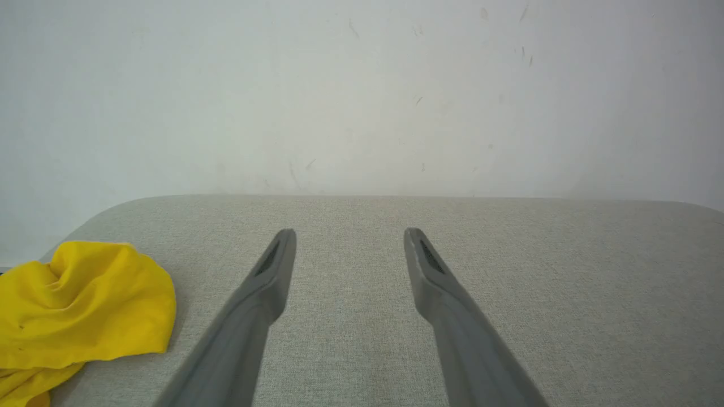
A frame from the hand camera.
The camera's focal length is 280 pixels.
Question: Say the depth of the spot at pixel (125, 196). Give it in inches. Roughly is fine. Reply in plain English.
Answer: The range from the camera to the spot at pixel (125, 196) is 23 inches.

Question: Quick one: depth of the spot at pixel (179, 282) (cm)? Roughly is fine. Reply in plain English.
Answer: The camera is separated from the spot at pixel (179, 282) by 27 centimeters.

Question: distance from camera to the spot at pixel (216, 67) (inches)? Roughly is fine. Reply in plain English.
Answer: The depth of the spot at pixel (216, 67) is 18 inches.

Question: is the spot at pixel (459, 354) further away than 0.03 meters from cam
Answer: yep

